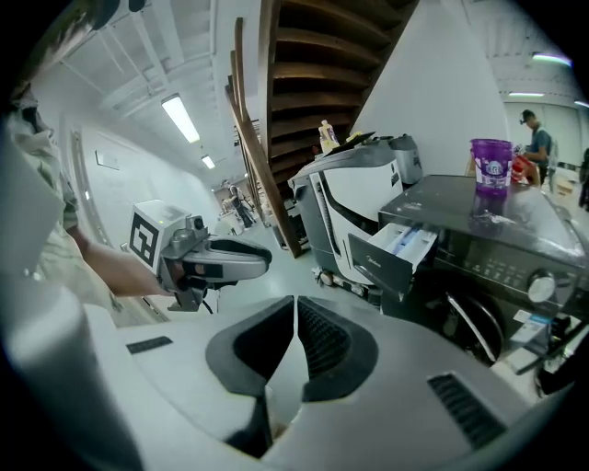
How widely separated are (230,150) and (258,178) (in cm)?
306.6

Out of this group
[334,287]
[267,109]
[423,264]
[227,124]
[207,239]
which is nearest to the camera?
[207,239]

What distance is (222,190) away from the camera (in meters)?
4.09

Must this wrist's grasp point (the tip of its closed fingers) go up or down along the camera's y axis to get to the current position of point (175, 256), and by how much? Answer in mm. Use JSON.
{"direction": "up", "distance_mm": 22}

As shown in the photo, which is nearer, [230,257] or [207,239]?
[230,257]

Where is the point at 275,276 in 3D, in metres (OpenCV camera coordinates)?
(-0.282, 0.608, 1.757)

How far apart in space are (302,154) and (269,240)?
71.59 inches

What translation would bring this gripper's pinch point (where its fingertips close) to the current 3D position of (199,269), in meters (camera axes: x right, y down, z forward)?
(-0.113, -0.005, 0.039)

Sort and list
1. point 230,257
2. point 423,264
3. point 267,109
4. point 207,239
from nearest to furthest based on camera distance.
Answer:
point 230,257 → point 207,239 → point 423,264 → point 267,109

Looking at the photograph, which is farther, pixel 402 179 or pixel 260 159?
pixel 260 159

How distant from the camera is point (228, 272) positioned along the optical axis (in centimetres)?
15.4

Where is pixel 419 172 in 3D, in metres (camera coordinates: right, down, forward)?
(1.221, -0.580, 1.056)

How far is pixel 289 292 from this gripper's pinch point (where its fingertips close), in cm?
147.4

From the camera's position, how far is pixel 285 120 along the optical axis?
1.26 metres

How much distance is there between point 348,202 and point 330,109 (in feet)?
4.75

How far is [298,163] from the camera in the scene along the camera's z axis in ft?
5.82

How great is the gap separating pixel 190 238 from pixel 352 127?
234.6cm

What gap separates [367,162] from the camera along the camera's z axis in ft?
1.98

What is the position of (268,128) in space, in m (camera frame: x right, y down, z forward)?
(-0.276, -0.979, 1.137)

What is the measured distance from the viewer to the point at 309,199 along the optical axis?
941 millimetres

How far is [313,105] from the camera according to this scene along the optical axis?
44.55 inches

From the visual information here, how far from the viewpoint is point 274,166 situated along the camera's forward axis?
1.66m

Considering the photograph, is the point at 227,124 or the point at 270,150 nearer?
the point at 270,150

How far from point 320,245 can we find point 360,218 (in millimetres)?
449

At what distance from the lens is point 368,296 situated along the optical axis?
922 mm

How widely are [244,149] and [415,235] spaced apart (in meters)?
2.42

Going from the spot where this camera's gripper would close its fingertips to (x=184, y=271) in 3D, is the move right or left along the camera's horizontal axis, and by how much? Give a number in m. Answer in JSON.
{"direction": "left", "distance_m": 0.136}
